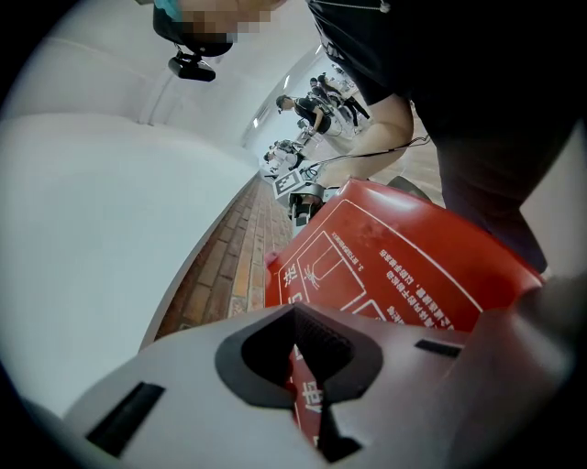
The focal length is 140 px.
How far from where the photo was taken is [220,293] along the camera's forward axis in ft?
1.207

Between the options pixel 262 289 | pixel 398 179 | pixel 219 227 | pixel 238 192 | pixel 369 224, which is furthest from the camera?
pixel 398 179

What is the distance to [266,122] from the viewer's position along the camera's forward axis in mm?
2877

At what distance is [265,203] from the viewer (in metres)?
1.441

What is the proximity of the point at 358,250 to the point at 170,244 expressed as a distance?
0.339 meters

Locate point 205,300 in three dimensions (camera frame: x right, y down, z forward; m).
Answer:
(-0.236, 0.181, 0.320)

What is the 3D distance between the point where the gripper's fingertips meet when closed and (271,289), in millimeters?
63

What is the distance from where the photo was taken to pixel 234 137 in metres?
2.568

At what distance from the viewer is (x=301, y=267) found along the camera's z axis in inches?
5.80

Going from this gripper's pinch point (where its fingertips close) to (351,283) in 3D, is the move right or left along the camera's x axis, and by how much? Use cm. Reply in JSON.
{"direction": "right", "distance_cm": 4.2}

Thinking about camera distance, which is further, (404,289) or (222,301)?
(222,301)

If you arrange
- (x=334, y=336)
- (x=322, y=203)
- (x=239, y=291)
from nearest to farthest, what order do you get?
(x=334, y=336) → (x=322, y=203) → (x=239, y=291)

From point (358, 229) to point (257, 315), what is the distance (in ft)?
0.372

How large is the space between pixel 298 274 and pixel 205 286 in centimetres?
35.2

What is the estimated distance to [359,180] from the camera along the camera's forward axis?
0.149 meters

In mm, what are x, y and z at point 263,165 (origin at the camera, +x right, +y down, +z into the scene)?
(-708, -1766, 3189)

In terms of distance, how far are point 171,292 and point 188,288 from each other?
142mm

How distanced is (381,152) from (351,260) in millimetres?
308

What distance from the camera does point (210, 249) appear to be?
18.86 inches

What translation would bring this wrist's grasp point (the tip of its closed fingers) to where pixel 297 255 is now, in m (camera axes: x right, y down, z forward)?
(-0.001, -0.030, 0.050)

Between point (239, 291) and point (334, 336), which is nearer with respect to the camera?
point (334, 336)

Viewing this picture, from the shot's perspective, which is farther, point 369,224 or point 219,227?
point 219,227

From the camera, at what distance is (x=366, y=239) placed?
115mm

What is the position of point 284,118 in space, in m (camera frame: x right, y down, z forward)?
(-0.182, -3.010, 2.892)

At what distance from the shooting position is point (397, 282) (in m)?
0.084

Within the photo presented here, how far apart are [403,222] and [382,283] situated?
5.6 cm

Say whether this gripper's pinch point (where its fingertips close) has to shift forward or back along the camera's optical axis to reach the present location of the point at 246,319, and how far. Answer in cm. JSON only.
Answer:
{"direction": "back", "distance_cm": 3.1}
